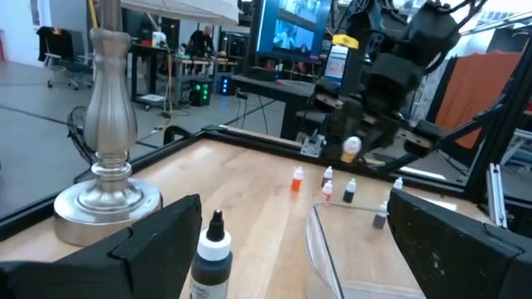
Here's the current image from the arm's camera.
Lateral shift needed to align the end effector with the dark bottle at [212, 250] (inches)? Answer: From here, 2.2 inches to the left.
How far ahead, along the approach direction, is the dark bottle at [212, 250] from the gripper fingers (inches)? Answer: Around 3.3 inches to go.
